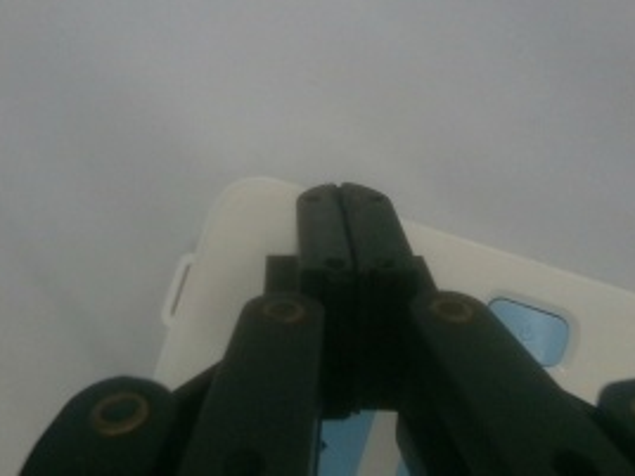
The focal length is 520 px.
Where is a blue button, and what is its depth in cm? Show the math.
Pixel: (539, 327)
Endpoints: (512, 301), (562, 351)
Size in pixels = √((562 - 512)² + (351 - 301)²) = 71 px
Physical size ≈ 1.5 cm
Distance from the camera = focal length × physical size / size in pixels = 520 × 1.5 / 71 = 11.0 cm
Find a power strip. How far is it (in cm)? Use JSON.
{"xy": [605, 335], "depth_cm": 11.0}
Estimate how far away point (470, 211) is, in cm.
14.4
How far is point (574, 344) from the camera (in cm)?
11.0
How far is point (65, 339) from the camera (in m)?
0.149
